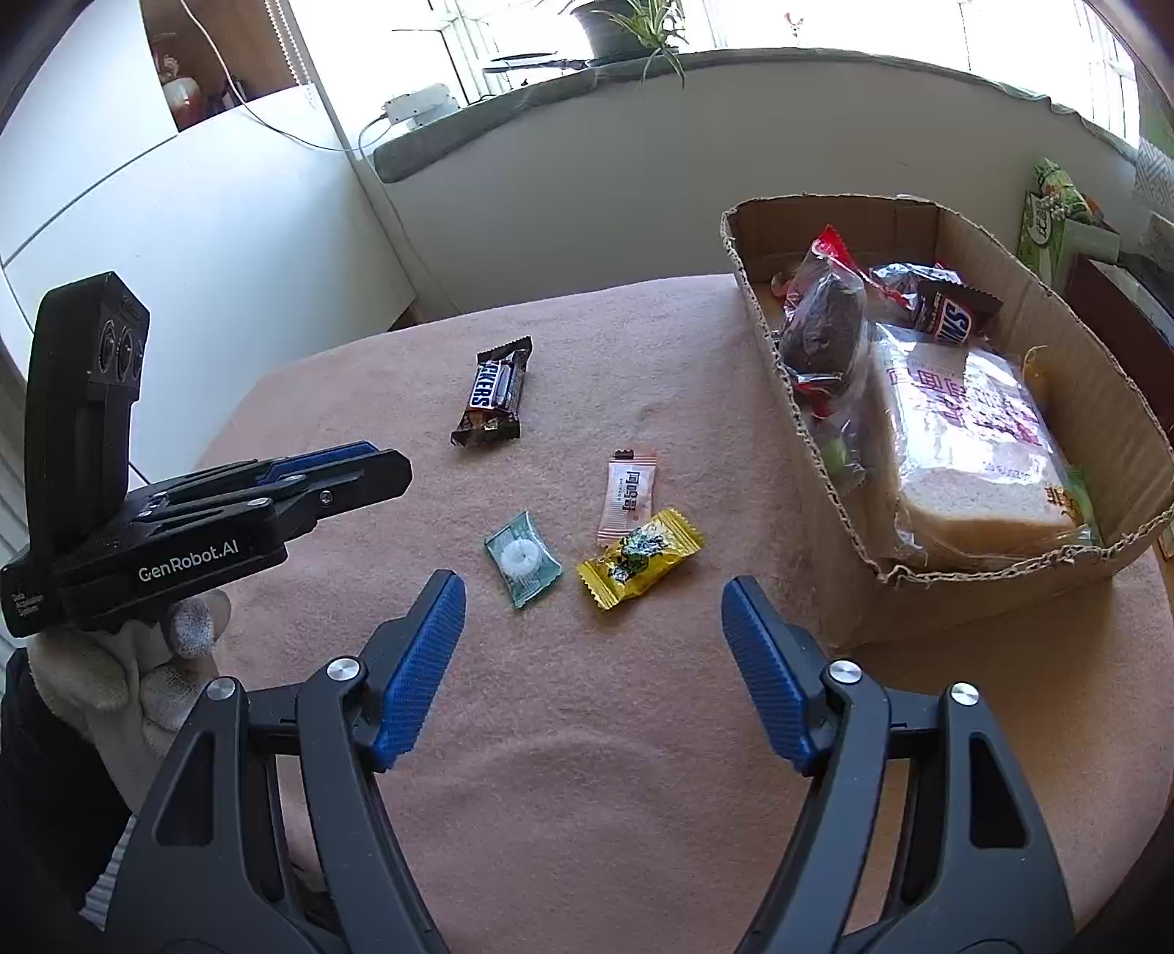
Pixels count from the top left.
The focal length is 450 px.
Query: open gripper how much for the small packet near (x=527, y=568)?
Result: The width of the small packet near (x=527, y=568) is 2.3 centimeters.
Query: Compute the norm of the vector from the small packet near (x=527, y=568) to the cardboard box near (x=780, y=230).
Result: A string stretched from the small packet near (x=527, y=568) to the cardboard box near (x=780, y=230) would measure 25.9 centimeters.
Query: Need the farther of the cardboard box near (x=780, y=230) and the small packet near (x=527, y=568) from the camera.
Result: Comparing the cardboard box near (x=780, y=230) with the small packet near (x=527, y=568), the object at greater depth is the cardboard box.
